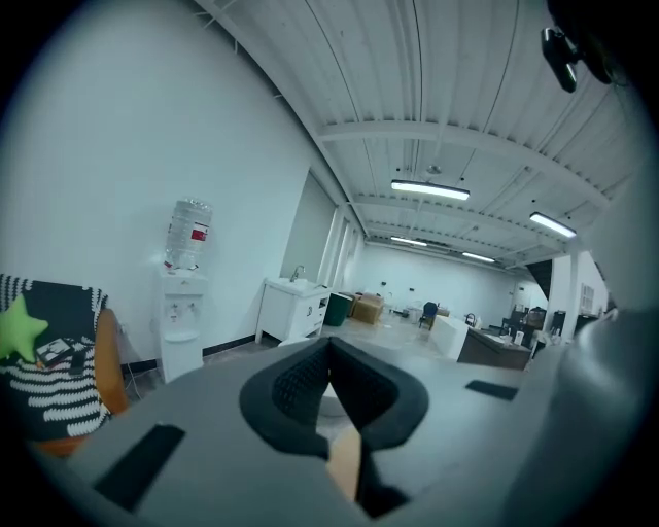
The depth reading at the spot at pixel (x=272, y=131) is 1.28 m.
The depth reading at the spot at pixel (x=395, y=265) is 4.71 m.
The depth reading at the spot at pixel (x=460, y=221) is 3.03 m.
